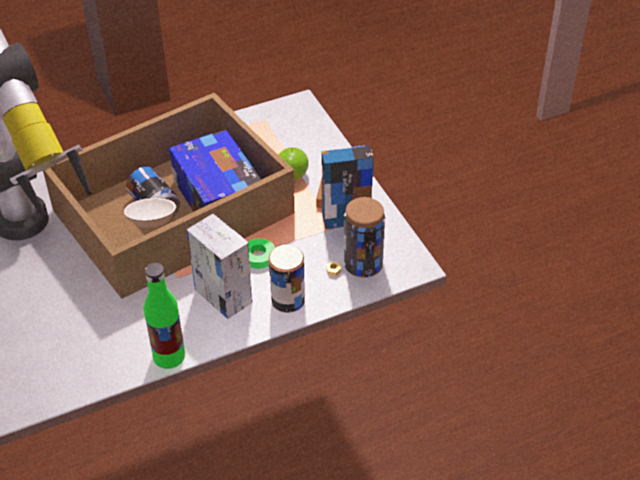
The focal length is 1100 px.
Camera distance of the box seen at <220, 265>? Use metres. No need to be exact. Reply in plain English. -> The distance from the camera to the box seen at <220, 265> comes out to 1.9 metres.
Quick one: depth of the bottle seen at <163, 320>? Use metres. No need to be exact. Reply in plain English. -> The bottle seen at <163, 320> appears at a camera distance of 1.9 metres.
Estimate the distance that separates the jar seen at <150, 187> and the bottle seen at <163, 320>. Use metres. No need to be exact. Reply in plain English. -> The straight-line distance between the jar seen at <150, 187> and the bottle seen at <163, 320> is 0.4 metres.
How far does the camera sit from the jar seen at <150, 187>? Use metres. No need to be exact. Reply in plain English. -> The jar seen at <150, 187> sits 2.2 metres from the camera.
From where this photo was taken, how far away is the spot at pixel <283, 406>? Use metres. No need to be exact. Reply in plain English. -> The spot at pixel <283, 406> lies at roughly 2.9 metres from the camera.
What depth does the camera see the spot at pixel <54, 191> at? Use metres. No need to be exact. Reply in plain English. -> The range from the camera to the spot at pixel <54, 191> is 2.2 metres.
